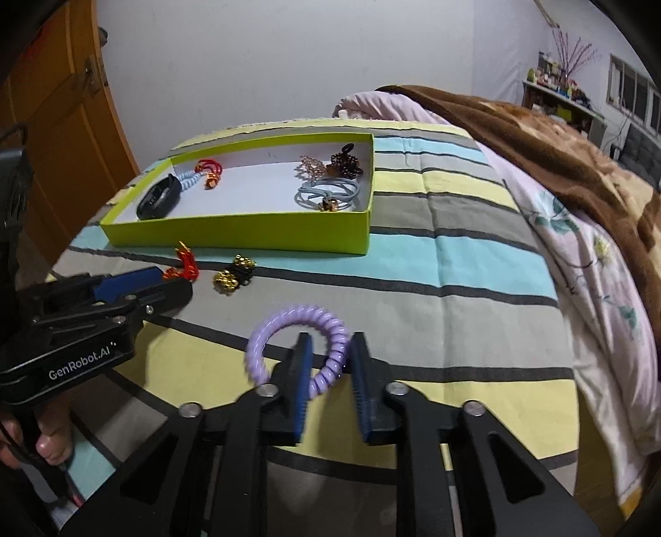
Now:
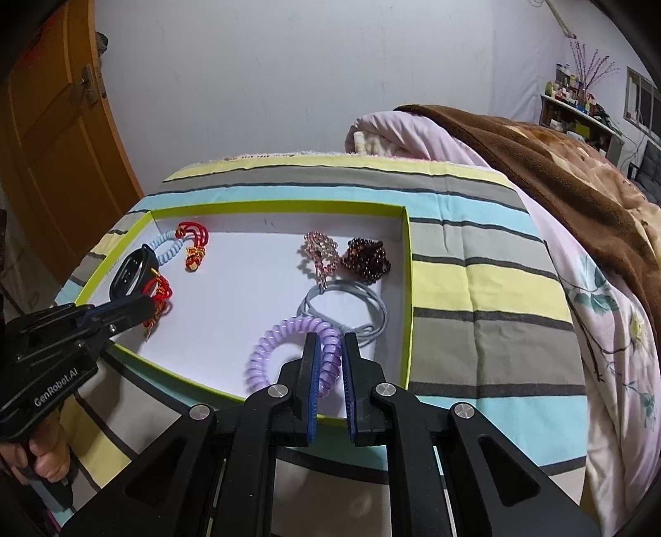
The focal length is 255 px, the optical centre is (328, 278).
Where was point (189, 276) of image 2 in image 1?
[208, 192]
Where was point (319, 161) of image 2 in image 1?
[308, 124]
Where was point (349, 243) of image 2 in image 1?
[332, 156]
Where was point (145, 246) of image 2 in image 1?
[171, 175]
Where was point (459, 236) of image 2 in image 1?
[417, 159]
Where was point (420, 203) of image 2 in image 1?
[387, 143]
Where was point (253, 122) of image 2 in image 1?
[244, 108]
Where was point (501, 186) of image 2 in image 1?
[459, 136]
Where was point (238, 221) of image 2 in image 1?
[247, 156]
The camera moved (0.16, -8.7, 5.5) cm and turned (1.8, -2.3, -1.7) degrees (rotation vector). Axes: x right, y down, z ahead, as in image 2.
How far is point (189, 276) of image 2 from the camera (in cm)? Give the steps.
In image 1: (208, 192)
Lens distortion: too large to triangulate
Estimated depth ≈ 19.8 cm
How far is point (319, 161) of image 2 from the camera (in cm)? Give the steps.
In image 1: (308, 124)
Lens distortion: too large to triangulate
Estimated depth ≈ 32.7 cm
